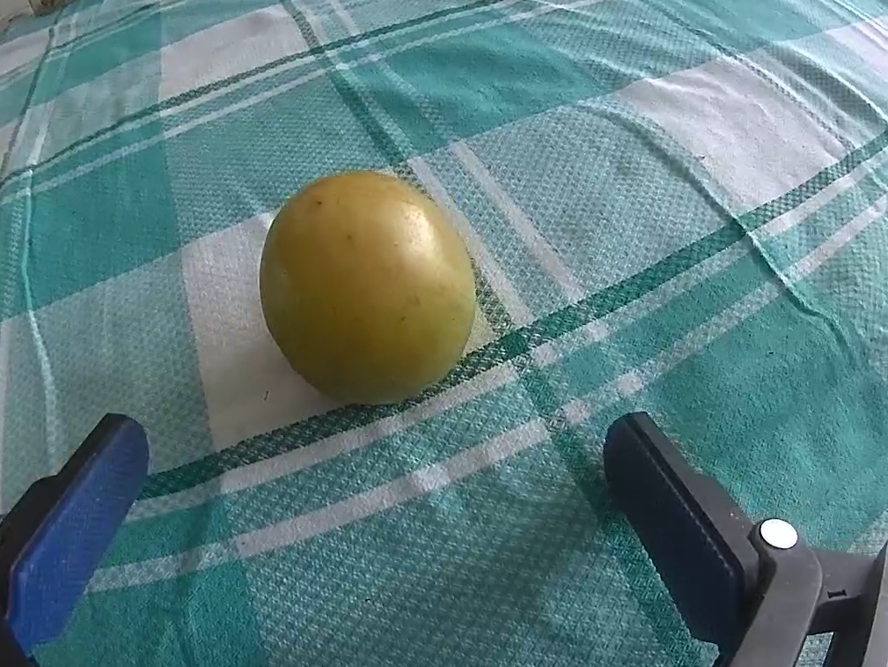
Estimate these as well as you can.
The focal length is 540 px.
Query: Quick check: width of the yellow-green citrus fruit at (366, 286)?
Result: 4.5 cm
